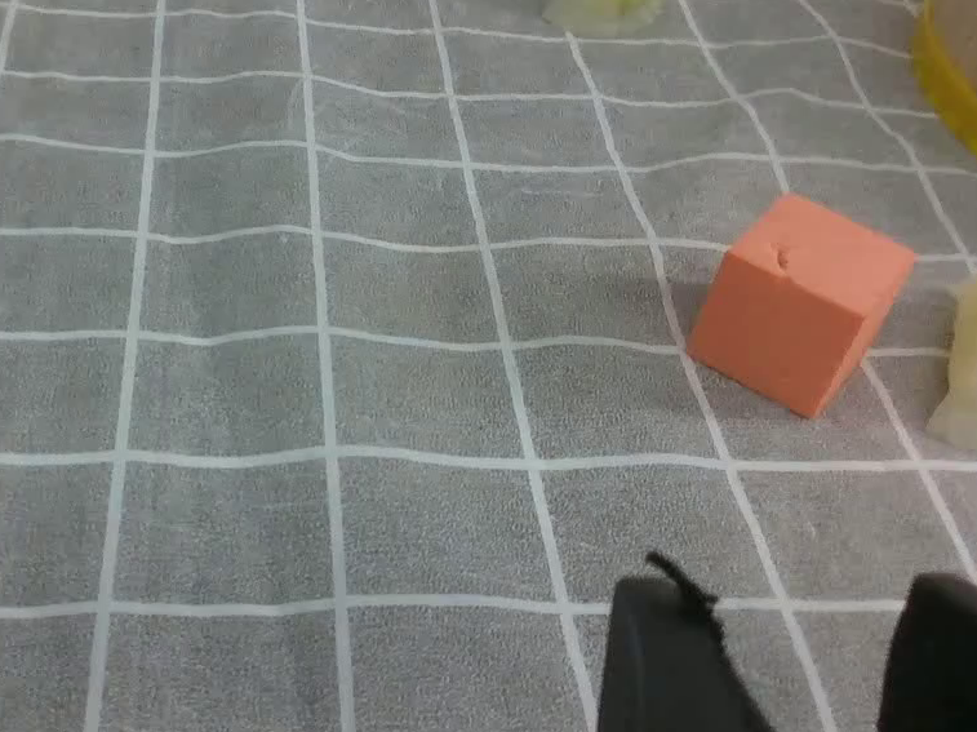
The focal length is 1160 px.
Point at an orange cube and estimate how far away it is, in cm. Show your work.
Position in the image: (808, 280)
Opposite edges: (750, 389), (842, 217)
Span in pixels = √((842 - 750)² + (389 - 217)²) = 195 px
True span ≈ 4.8 cm
Distance from the camera = focal length · true span / span in pixels = 1160 · 4.8 / 195 = 28.6 cm
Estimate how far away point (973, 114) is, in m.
0.384
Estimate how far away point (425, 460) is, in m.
0.269
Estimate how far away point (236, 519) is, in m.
0.252
